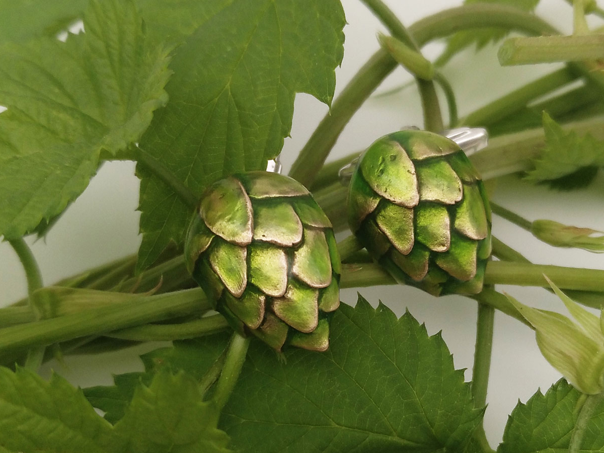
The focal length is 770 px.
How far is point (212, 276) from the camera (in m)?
0.073
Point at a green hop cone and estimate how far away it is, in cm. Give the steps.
Location: (267, 258)
Edge pixels: (223, 179), (315, 349)
Apparent span = sqrt((315 - 223)**2 + (349 - 179)**2) = 193 px
Real span ~ 1.8 cm
Depth = focal length * real span / apparent span = 770 * 1.8 / 193 = 7.2 cm
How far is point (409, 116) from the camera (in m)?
0.131
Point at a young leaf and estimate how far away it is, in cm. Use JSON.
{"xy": [600, 430], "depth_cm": 8.1}
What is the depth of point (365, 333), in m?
0.084
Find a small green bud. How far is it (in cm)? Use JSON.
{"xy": [572, 344], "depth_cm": 7.7}
